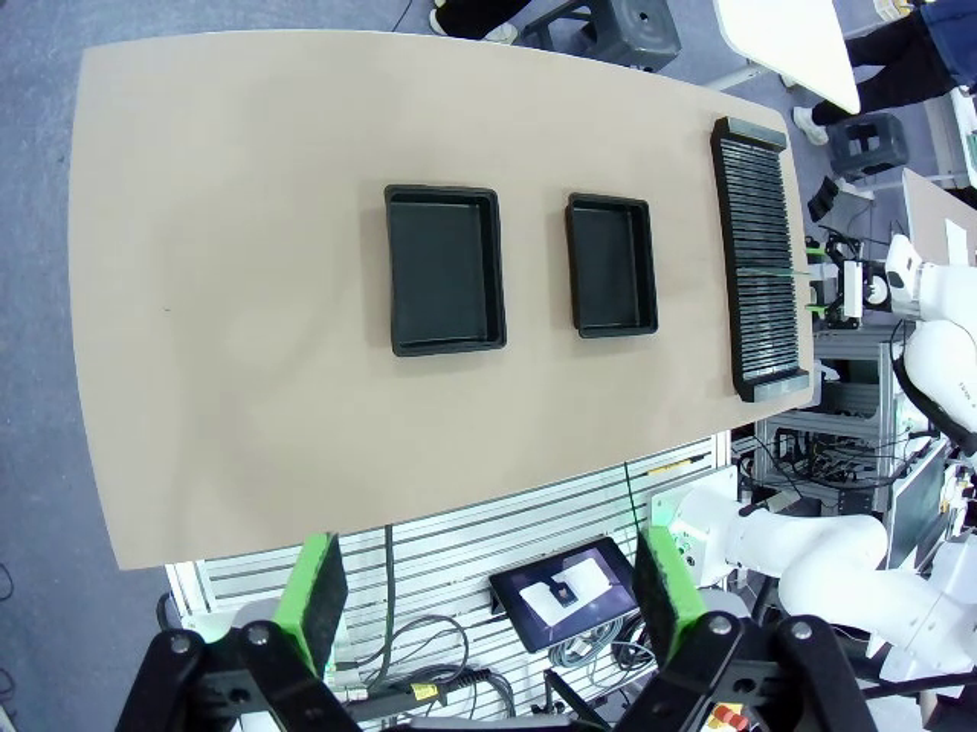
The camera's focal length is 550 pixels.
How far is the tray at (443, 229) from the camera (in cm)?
65.2
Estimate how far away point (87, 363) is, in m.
0.467
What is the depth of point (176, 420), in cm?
51.4
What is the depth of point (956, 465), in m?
1.792
